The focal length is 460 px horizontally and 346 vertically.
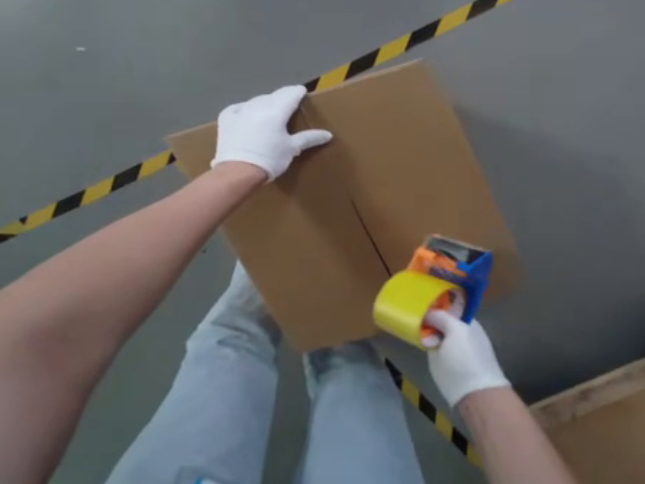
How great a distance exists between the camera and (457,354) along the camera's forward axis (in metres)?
0.49

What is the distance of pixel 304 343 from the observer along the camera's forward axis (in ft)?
2.35

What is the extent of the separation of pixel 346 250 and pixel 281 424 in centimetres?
32.5

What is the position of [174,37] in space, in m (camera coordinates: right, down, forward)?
(-0.314, -0.561, 0.859)

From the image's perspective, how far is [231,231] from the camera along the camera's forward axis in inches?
24.38

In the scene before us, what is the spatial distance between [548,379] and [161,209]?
49.45 inches

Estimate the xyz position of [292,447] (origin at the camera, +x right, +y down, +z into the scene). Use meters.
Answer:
(-0.036, 0.331, 0.696)

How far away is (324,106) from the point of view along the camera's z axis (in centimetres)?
50.8

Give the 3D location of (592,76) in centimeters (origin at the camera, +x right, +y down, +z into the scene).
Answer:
(60.6, -48.4, 91.0)

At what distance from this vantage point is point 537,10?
2.698ft

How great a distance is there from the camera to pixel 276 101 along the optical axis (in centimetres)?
49.0

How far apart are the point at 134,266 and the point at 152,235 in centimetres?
3.6

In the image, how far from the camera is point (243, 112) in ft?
1.63

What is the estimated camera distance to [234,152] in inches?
19.10

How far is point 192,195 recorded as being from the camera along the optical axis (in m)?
0.42

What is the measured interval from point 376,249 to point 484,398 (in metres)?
0.23

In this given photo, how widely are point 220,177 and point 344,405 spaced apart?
46.3 centimetres

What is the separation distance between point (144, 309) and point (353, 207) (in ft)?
0.98
